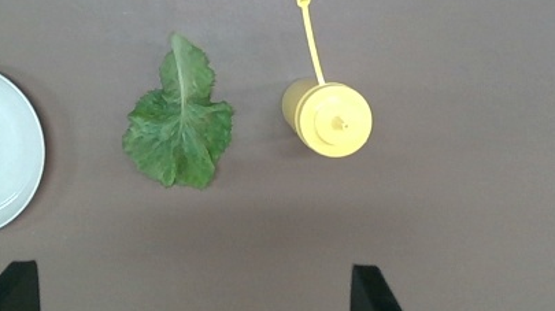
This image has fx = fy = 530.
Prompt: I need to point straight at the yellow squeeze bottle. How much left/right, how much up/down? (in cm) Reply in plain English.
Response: 9 cm to the right and 0 cm up in the end effector's frame.

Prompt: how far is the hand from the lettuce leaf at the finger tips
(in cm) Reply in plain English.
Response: It's 43 cm.

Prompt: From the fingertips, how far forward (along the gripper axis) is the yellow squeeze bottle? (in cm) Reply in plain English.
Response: Roughly 28 cm.

